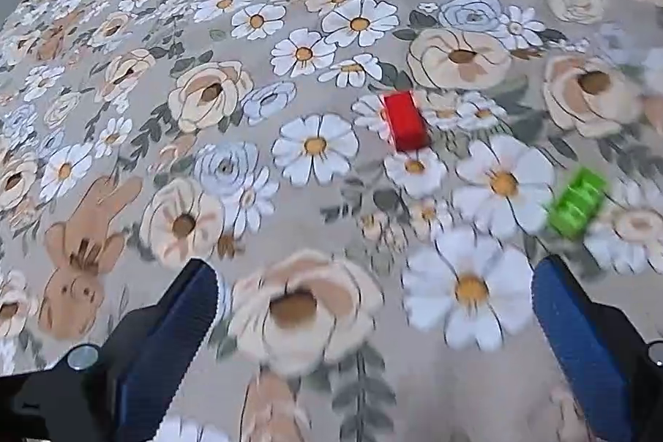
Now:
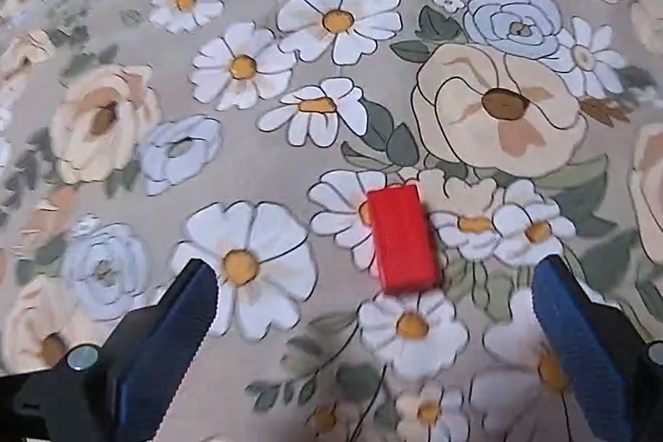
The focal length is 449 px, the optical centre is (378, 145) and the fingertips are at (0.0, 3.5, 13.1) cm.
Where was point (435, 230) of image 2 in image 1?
[423, 119]
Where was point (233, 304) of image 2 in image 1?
[311, 166]
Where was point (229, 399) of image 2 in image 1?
[310, 218]
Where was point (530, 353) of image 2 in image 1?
[484, 175]
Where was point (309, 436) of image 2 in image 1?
[358, 233]
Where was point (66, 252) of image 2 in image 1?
[196, 161]
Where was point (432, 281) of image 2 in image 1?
[423, 142]
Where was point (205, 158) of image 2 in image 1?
[286, 101]
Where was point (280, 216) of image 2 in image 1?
[336, 119]
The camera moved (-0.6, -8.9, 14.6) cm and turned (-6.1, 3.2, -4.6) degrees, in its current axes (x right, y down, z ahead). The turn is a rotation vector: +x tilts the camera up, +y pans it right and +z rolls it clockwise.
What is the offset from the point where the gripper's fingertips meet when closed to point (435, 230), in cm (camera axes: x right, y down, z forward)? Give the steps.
Same point in image 1: (423, 119)
Lens distortion: small
Without the rotation = (423, 119) rotated by (6.1, -3.2, 4.6) degrees = (402, 74)
Disparity in y = 74 - 230 = -156 px
Pixels from centre = 74 - 145 = -71 px
Depth = (focal length × move down - pixels from centre × move ahead) / disparity = (449 × (-8.9) - (-71) × 14.6) / (-156) = (-3996.1 - (-1036.6)) / (-156) = -2959.5 / (-156) = 19.0 cm
Right of the camera = (x - centre x) × depth / focal length = (435 - 378) × 19.0 / 449 = 2.4 cm
Down from the camera = (y - centre y) × depth / focal length = (230 - 145) × 19.0 / 449 = 3.6 cm
Offset = (right, down, depth) - fingertips = (2.4, 3.6, 19.0) - (0.0, 3.5, 13.1) = (2.4, 0.1, 5.9) cm
Between the fingers? no
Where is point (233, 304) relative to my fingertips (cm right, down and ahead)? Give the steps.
Same point in image 1: (311, 166)
Lens distortion: large, but it has little effect on this depth
Without the rotation = (311, 166) rotated by (6.1, -3.2, 4.6) degrees = (285, 112)
Disparity in y = 112 - 304 = -192 px
Pixels from centre = 112 - 145 = -33 px
Depth = (focal length × move down - pixels from centre × move ahead) / disparity = (449 × (-8.9) - (-33) × 14.6) / (-192) = (-3996.1 - (-481.8)) / (-192) = -3514.3 / (-192) = 18.3 cm
Right of the camera ≈ -6.4 cm
Down from the camera ≈ 7.1 cm
Offset = (right, down, depth) - fingertips = (-6.4, 7.1, 18.3) - (0.0, 3.5, 13.1) = (-6.4, 3.6, 5.2) cm
Between the fingers? no
